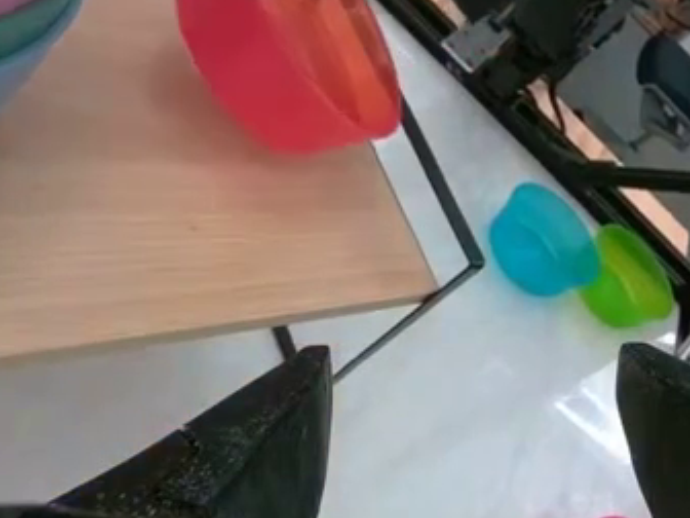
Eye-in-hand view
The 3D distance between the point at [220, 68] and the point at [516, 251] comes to 41 centimeters.
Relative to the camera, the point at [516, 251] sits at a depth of 63 centimeters.
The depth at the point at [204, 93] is 32 centimeters.
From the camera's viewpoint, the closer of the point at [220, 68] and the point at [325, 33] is the point at [220, 68].
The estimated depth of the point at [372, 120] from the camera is 33 centimeters.
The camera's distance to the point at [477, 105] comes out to 78 centimeters.
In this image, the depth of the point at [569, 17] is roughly 66 centimeters.
